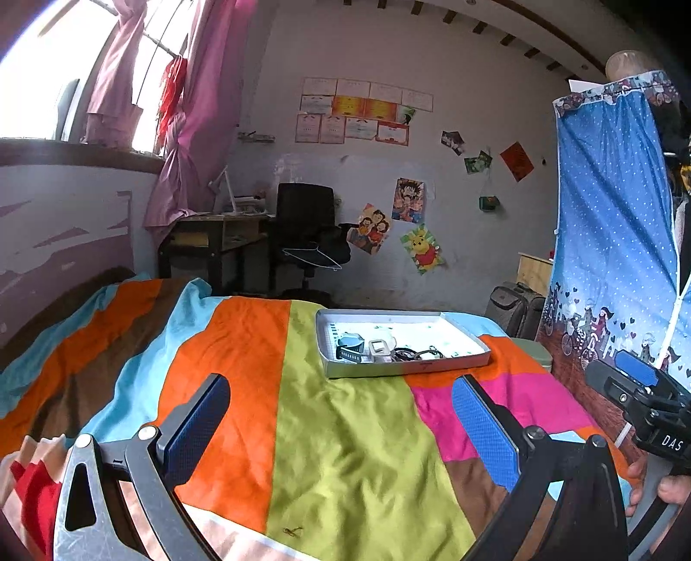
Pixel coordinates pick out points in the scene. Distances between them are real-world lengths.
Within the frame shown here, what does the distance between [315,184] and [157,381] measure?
203.0 cm

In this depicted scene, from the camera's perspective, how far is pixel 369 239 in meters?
2.195

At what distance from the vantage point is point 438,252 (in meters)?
2.217

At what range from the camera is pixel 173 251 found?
104.3 centimetres

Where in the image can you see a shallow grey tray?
(470, 351)

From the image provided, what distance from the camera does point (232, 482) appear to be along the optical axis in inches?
8.22

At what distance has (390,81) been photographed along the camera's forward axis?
69.00 inches

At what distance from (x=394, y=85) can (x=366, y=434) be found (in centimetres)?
259.2

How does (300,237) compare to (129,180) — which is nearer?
(129,180)

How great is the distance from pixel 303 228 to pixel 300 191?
310 mm

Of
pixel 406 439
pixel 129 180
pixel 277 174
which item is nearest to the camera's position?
pixel 406 439

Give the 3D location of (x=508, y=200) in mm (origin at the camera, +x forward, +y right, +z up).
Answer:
(2048, 1599, 968)

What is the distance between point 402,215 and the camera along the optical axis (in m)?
2.131

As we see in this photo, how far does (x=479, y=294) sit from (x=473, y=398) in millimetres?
2582

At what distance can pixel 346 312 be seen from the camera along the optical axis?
67.8 cm

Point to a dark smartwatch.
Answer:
[351,345]

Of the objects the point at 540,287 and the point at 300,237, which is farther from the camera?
the point at 300,237

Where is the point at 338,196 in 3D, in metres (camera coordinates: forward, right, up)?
(2.087, -0.021, 0.865)

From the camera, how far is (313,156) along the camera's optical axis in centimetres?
198.0
